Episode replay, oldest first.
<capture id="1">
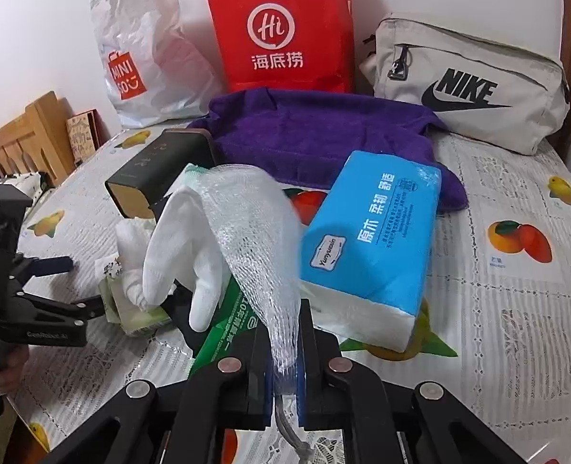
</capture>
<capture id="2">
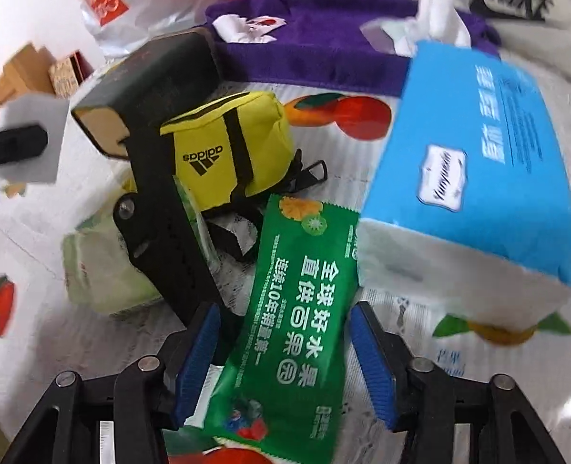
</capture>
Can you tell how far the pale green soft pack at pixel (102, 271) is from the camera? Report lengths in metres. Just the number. 0.131
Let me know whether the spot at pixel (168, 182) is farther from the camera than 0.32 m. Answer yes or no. No.
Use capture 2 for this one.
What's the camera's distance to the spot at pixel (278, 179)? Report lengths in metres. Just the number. 0.159
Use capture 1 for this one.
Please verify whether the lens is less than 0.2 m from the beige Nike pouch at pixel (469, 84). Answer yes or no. No.
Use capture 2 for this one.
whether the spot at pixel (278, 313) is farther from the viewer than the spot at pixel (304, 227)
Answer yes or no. No.
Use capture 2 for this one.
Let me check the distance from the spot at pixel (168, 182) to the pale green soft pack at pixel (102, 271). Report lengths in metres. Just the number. 0.059
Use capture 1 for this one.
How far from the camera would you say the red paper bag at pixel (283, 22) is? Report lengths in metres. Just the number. 0.391
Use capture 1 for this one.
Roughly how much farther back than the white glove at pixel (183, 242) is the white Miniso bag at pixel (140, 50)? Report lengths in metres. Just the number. 0.240
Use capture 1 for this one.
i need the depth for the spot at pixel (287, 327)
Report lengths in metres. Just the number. 0.095
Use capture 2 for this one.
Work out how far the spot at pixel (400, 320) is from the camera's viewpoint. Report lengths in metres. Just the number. 0.120
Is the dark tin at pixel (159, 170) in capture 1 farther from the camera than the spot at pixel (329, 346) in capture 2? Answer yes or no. Yes.
